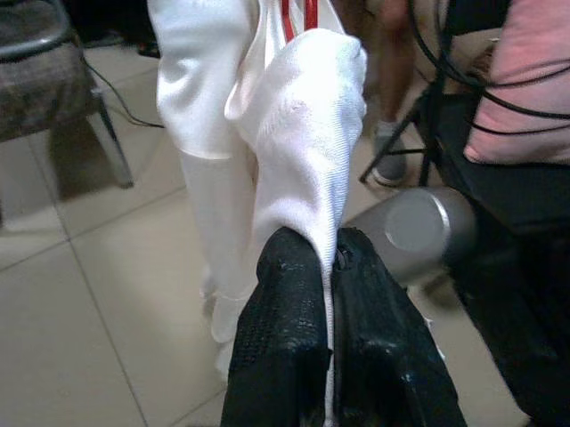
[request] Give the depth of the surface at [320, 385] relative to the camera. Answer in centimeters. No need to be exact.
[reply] 6cm, roughly.
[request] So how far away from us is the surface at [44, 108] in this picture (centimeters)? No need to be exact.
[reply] I'd estimate 80cm.
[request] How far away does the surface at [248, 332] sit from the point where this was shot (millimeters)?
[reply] Somewhere near 64mm.
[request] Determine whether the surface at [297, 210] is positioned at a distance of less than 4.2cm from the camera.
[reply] No.
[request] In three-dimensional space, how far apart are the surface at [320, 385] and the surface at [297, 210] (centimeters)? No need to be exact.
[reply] Roughly 4cm in a straight line.
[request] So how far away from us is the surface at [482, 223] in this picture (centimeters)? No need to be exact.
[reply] Close to 34cm.
